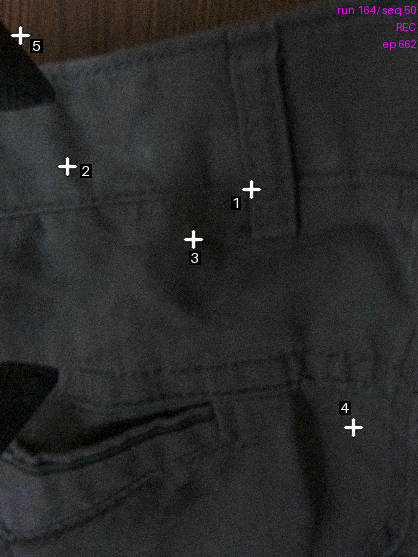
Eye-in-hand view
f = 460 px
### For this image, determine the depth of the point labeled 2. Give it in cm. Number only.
13.8

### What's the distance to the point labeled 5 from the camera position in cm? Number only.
13.4

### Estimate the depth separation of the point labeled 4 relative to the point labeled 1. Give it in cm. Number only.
2.8

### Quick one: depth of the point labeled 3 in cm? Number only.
14.2

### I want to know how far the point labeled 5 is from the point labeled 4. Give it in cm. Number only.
16.9

